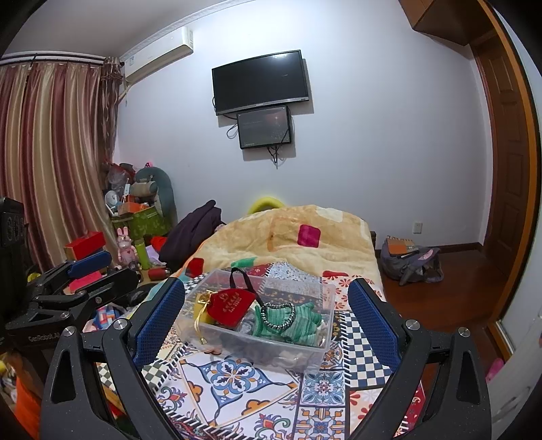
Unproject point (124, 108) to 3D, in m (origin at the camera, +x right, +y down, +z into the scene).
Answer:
(-1.569, -1.301, 1.684)

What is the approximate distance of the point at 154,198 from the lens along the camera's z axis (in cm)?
172.5

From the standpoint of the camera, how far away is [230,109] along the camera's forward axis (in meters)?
1.416

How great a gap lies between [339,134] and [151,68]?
1929mm

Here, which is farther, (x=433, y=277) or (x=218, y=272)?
(x=433, y=277)

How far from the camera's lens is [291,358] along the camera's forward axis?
248 mm

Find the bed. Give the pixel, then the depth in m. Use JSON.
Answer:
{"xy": [237, 389], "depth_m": 0.236}

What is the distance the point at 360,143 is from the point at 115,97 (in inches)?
98.50

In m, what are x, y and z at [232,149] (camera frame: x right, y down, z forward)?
(-0.265, -0.607, 1.605)

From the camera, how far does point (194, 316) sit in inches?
12.76

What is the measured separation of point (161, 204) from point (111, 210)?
1.754ft

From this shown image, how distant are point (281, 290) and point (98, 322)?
2.527 feet

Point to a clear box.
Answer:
(315,351)

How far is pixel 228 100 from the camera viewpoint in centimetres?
139.2

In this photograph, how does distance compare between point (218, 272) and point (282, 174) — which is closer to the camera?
point (218, 272)

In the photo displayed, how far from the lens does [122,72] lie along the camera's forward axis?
58.17 inches

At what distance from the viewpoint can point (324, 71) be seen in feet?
4.008

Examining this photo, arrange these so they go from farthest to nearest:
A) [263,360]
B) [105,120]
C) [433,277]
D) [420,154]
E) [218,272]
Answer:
[105,120]
[420,154]
[433,277]
[218,272]
[263,360]

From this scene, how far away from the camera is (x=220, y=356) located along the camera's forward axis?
29.9cm
